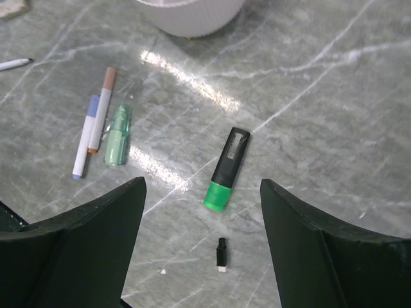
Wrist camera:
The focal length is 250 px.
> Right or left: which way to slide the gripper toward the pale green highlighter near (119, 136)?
left
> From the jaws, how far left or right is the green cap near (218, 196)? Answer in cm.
Maybe 1.5 centimeters right.
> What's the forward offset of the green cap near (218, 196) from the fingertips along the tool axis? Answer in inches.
Something like 3.0 inches.
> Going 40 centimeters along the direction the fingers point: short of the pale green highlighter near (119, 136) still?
no
